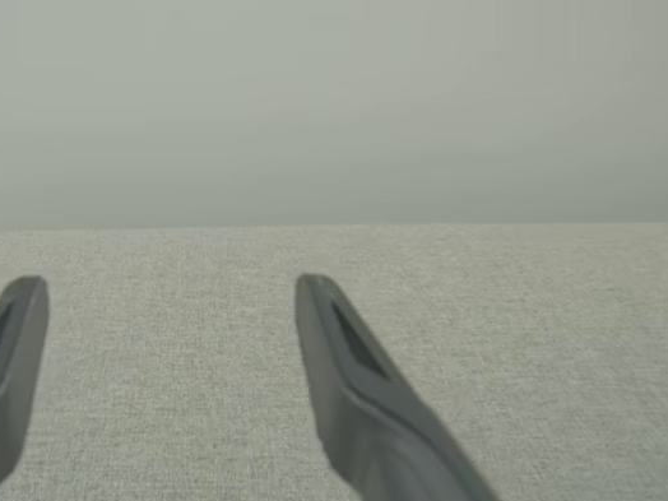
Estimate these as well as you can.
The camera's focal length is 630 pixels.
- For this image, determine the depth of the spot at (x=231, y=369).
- Roughly 30.8 centimetres
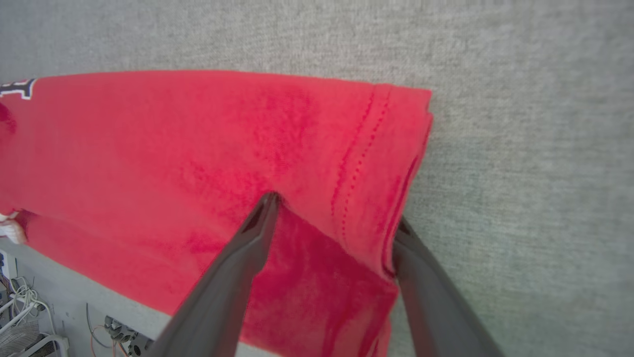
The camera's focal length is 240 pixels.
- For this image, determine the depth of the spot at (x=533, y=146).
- Roughly 7.4 centimetres
